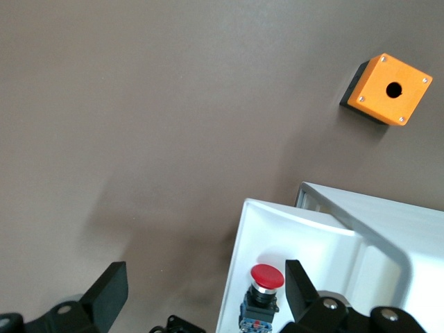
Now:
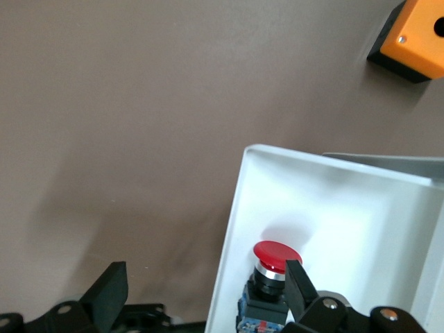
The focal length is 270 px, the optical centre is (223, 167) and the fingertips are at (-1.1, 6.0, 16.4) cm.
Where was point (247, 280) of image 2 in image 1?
[247, 291]
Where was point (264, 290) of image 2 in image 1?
[258, 300]
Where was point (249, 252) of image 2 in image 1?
[247, 272]
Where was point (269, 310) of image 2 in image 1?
[261, 313]
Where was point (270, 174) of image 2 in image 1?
[263, 217]
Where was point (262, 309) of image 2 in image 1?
[256, 312]
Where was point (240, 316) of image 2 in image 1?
[241, 316]
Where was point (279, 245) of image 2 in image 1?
[269, 268]
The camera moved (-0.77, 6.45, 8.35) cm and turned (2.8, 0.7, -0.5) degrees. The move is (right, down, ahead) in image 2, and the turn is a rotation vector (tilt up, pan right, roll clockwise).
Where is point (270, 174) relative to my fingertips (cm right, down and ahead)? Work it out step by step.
Same point in image 1: (263, 217)
Lens distortion: small
Without the rotation = (263, 217) rotated by (-2.8, -0.7, 0.5) degrees = (260, 231)
Shift in y = 231 - 174 = 57 px
Pixels from centre = 231 - 167 = 64 px
Depth = (focal length * move down - pixels from centre * move ahead) / shift = (270 * 6.45 - 64 * 8.35) / 57 = (1741.5 - 534.4) / 57 = 1207.1 / 57 = 21.2 cm
Right of the camera = (x - centre x) * depth / focal length = (270 - 223) * 21.2 / 270 = 3.7 cm
Down from the camera = (y - centre y) * depth / focal length = (174 - 167) * 21.2 / 270 = 0.5 cm
From the fingertips = (right, down, depth) - fingertips = (3.7, 0.5, 21.2) - (-1.1, 6.0, 16.4) = (4.8, -5.5, 4.8) cm
If I closed now, would that point be between the fingertips? no
